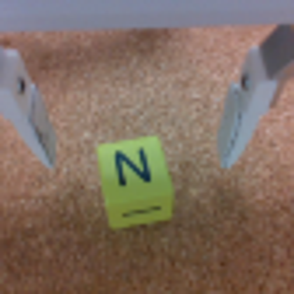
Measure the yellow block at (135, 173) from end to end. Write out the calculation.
Real size ~ 4.5 cm
Opposite edges: (129, 140), (144, 223)
Size in pixels = sqrt((144 - 129)**2 + (223 - 140)**2) = 84 px
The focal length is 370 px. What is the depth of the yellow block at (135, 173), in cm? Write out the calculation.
Depth = focal length * real size / size in pixels = 370 * 4.5 / 84 = 19.8 cm
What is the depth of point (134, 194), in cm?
18.1
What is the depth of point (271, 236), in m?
0.205
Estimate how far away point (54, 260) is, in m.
0.197
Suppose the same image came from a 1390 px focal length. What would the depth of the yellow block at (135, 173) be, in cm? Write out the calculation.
Depth = focal length * real size / size in pixels = 1390 * 4.5 / 84 = 74.5 cm
